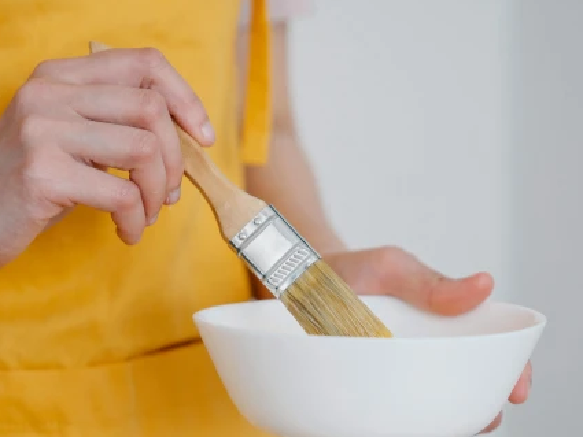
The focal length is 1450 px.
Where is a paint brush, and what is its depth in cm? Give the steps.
Pixel: (276, 251)
Edges: (89, 45), (358, 336)
Size in the image = √((358 - 89)² + (336 - 45)²) = 396 px
True size ≈ 19.7 cm
Distance = focal length · true size / size in the image = 1450 · 19.7 / 396 = 72.1 cm
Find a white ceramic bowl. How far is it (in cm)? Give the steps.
Pixel: (371, 373)
Edges: (217, 370), (521, 373)
Size in the image = √((521 - 217)² + (373 - 370)²) = 304 px
True size ≈ 14.0 cm
Distance = focal length · true size / size in the image = 1450 · 14.0 / 304 = 66.8 cm
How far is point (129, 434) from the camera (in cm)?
79.5
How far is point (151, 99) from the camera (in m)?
0.687
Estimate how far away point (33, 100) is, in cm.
66.8
